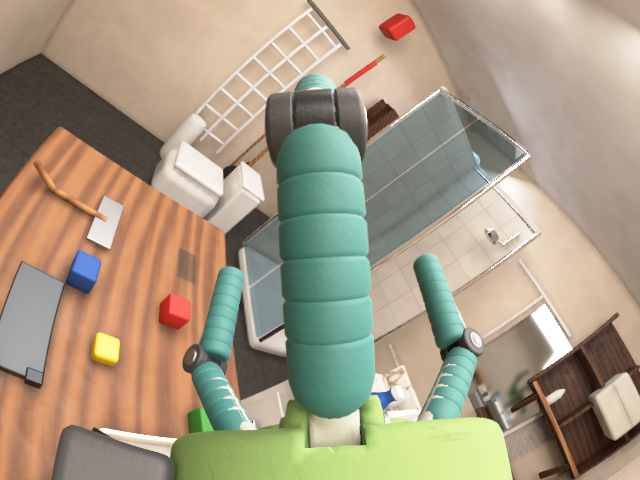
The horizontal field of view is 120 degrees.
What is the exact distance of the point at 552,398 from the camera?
4.824 feet

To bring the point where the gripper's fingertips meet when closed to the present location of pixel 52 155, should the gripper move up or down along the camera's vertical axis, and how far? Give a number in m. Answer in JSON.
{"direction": "up", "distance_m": 0.181}

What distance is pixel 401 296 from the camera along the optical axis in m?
2.386

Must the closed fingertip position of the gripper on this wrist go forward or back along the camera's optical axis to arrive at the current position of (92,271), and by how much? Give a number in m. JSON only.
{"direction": "forward", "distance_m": 0.276}

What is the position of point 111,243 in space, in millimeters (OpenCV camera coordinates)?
(-421, 7, 515)

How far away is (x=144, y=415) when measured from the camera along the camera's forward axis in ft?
1.249

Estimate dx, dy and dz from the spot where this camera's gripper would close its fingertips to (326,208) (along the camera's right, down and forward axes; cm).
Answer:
(-0.1, 0.3, -9.1)

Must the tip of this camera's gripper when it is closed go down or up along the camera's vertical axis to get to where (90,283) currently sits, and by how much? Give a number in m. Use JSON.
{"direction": "down", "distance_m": 0.080}

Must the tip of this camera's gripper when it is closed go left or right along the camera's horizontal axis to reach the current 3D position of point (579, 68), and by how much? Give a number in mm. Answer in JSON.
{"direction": "right", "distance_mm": 1323}

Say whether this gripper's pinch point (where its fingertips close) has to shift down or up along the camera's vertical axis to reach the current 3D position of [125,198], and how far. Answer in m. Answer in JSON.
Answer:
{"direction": "up", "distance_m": 0.093}

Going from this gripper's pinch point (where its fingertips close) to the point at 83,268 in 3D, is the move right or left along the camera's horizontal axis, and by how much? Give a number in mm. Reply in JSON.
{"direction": "left", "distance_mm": 392}

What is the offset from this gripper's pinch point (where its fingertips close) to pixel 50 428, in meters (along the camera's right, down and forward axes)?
(-0.367, 0.262, 0.105)

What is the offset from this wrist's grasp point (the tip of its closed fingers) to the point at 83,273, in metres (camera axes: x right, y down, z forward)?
(-0.388, 0.062, 0.258)

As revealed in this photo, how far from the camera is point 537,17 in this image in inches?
38.85

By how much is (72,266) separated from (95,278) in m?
0.046

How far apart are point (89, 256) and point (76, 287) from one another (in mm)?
60

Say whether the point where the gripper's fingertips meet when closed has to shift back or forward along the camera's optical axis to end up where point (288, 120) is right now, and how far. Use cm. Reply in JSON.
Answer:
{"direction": "back", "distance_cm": 8.8}

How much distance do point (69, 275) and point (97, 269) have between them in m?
0.053

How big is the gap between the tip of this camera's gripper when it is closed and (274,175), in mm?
3084

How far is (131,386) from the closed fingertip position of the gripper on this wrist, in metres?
0.479
